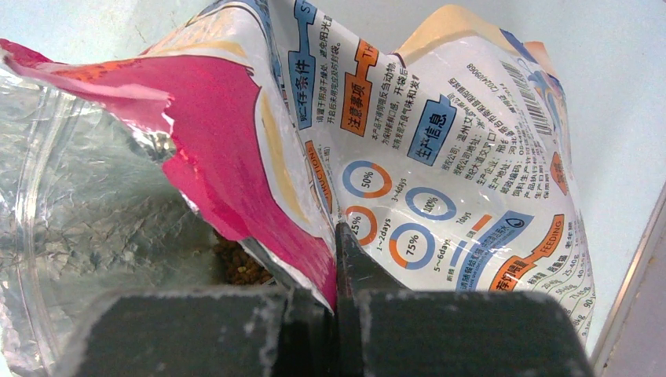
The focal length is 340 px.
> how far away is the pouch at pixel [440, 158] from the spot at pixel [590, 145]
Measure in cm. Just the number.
27.4
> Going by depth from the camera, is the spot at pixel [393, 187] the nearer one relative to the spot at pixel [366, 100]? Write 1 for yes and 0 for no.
0
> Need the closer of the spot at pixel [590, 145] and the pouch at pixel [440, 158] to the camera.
pouch at pixel [440, 158]
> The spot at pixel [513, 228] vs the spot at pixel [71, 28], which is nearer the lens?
spot at pixel [513, 228]
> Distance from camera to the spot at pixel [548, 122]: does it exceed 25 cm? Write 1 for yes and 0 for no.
0
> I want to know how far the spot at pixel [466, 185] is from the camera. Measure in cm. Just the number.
18.0
